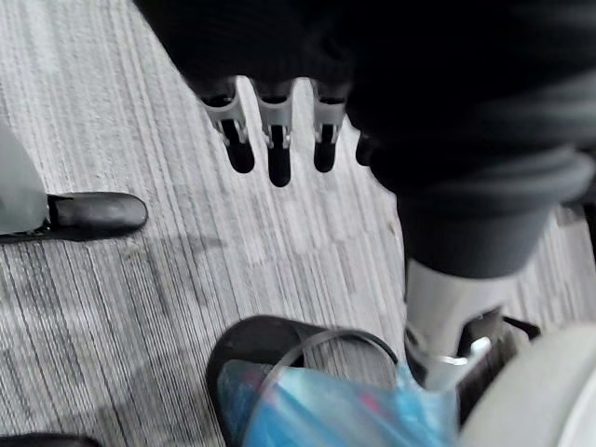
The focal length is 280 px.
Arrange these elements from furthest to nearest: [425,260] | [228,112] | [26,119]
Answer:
[26,119], [228,112], [425,260]

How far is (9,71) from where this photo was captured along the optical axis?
0.372 meters

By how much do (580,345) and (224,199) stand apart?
2.544 feet

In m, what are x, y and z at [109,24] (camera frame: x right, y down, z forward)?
(-0.305, -0.320, 0.430)

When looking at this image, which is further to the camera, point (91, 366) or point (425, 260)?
point (91, 366)

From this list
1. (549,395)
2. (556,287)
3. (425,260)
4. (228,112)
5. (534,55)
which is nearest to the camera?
(534,55)

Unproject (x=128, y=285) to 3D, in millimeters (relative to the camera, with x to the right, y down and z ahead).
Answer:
(-261, 79, 411)

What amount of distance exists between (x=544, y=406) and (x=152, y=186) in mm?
732

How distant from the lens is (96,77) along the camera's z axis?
0.416 metres

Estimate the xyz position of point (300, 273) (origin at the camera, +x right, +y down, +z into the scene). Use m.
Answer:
(-0.011, 0.081, 0.539)

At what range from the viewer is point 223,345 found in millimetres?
438

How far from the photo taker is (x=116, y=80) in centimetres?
42.7

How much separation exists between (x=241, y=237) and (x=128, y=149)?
0.717 feet

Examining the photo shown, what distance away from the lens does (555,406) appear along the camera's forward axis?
1.477 feet

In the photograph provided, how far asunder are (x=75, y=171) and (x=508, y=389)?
828mm

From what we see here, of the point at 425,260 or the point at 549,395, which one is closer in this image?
the point at 425,260

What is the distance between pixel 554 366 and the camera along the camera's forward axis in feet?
1.758

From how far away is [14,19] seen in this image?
14.84 inches

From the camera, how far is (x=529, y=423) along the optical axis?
0.447 m

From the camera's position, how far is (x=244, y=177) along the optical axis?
50.7 centimetres

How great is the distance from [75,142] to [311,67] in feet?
1.580

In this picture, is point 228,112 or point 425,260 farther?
point 228,112

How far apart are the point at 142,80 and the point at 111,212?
0.726 ft
